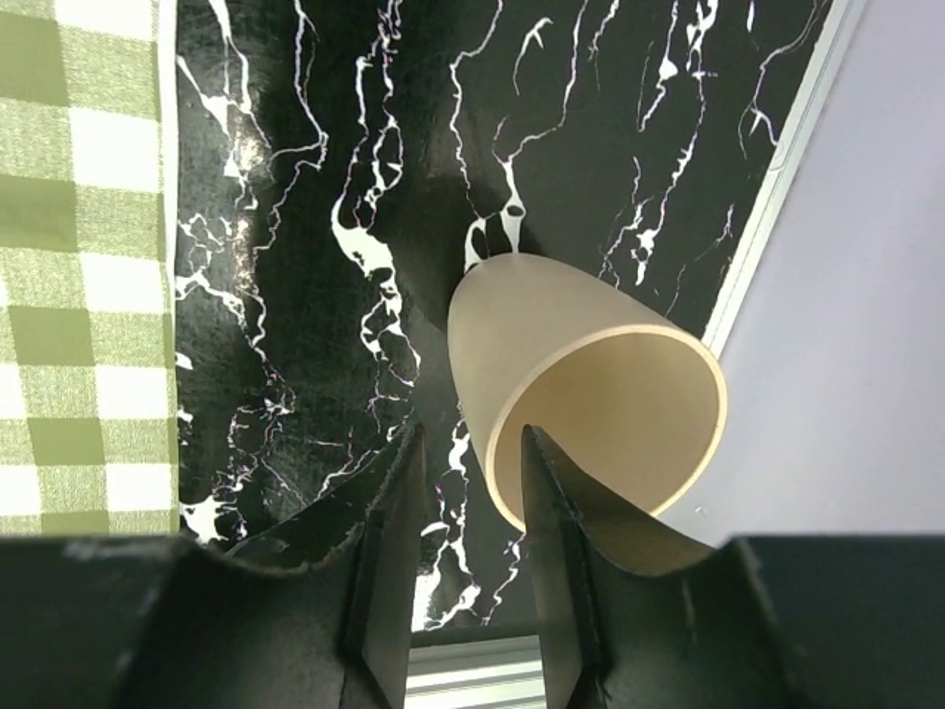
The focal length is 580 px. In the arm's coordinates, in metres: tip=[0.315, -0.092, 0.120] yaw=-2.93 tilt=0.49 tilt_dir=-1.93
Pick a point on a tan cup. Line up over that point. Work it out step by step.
Tan cup: at (591, 370)
Going straight down, the gripper lands at: (400, 292)
Error right in the picture ≈ 0.068 m
Error up in the picture ≈ -0.025 m
Picture right, in the arm's axes = (cos(yaw), sin(yaw)) = (cos(-2.93), sin(-2.93)) = (-0.978, -0.210)
Picture up, in the arm's axes = (-sin(yaw), cos(yaw)) = (0.210, -0.978)
Move = error right × picture right + error up × picture up = 0.068 × (-0.978, -0.210) + (-0.025) × (0.210, -0.978) = (-0.072, 0.010) m
Target = tip + move = (0.315, -0.092) + (-0.072, 0.010) = (0.243, -0.082) m
Length of the move = √((-0.072)² + 0.010²) = 0.073 m
Lined up already (within 0.02 m)? 0.073 ≥ 0.02, so no
